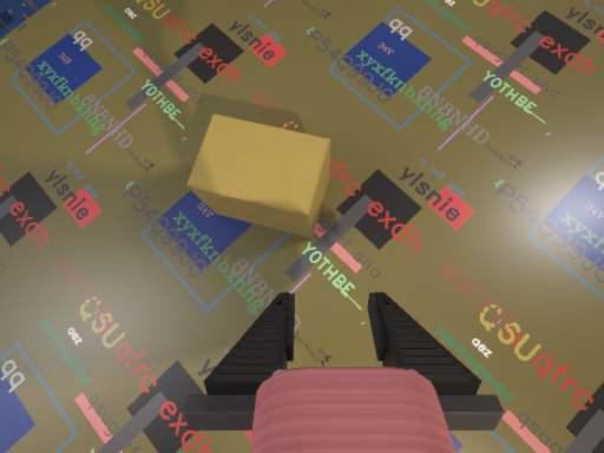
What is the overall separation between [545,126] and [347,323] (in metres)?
0.20

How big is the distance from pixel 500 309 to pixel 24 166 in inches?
13.86

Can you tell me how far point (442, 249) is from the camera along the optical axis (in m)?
0.23

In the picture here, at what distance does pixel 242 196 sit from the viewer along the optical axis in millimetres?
190

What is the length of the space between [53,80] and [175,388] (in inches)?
10.23

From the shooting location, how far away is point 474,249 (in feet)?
0.76

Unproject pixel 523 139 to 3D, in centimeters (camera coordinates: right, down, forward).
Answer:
(15.4, -6.0, 24.7)

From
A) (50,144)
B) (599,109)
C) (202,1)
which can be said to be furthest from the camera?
(202,1)

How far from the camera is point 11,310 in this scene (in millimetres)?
242

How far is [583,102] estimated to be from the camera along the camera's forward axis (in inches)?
9.88

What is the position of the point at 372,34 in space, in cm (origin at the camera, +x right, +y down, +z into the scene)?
(5.5, -15.0, 27.7)

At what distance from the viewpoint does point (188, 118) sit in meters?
0.27

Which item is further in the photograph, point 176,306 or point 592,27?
point 592,27

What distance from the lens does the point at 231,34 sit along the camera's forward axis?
0.29 meters

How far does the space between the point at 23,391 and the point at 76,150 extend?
0.556 feet

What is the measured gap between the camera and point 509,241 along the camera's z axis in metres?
0.23

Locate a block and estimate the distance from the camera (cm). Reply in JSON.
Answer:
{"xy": [262, 174], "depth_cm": 19.3}

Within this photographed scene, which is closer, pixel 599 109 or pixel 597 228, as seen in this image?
pixel 597 228
